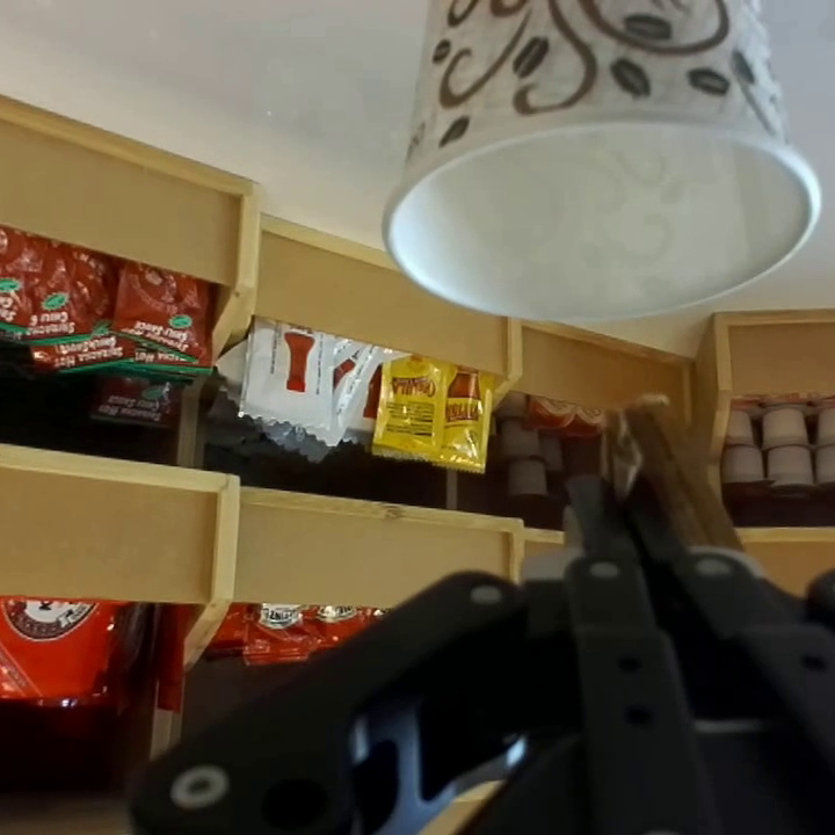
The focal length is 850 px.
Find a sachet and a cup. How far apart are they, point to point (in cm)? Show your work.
Sachet: at (673, 463), depth ≈ 15.8 cm
Cup: at (601, 222), depth ≈ 21.2 cm
Difference across the image ≈ 5.8 cm
Depth difference = 21.2 − 15.8 = 5.4 cm
Straight-line distance = √(difference across the image² + depth difference²) = √(5.8² + 5.4²) = 7.9 cm
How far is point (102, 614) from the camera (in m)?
0.329
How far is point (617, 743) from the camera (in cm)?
8.3
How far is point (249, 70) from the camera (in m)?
0.299
